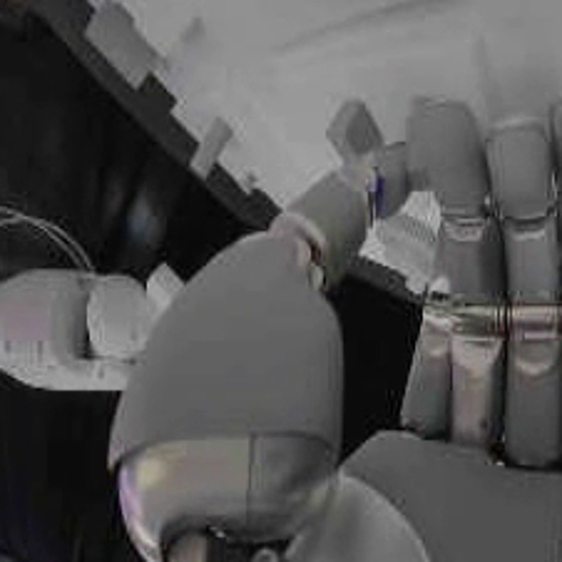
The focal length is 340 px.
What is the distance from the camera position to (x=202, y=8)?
6.34 inches

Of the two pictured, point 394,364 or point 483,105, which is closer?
point 483,105

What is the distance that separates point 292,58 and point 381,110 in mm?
54

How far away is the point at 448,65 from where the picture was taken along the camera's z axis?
3.38 inches

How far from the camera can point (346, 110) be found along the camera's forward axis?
0.13 meters

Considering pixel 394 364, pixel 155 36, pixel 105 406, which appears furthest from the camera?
pixel 105 406

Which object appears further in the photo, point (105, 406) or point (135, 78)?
point (105, 406)

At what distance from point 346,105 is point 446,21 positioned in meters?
0.06

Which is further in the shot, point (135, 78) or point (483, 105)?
point (135, 78)

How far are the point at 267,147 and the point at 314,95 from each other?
0.301 feet

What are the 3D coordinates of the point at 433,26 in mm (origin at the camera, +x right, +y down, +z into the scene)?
(44, -64, 85)

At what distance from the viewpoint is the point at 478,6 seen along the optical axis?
68mm

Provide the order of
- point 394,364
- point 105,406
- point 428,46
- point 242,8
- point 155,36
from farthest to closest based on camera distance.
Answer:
1. point 105,406
2. point 394,364
3. point 155,36
4. point 242,8
5. point 428,46

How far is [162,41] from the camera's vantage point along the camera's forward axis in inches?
7.21

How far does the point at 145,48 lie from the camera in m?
0.24

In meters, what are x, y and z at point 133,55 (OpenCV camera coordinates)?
(-0.124, -0.132, 0.236)

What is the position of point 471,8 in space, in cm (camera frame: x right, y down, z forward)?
(4.9, -6.2, 7.1)

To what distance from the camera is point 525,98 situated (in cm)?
7.9

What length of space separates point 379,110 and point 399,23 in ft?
0.12

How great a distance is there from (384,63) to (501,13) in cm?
4.5

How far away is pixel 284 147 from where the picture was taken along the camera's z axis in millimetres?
244

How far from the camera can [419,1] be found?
0.08 m
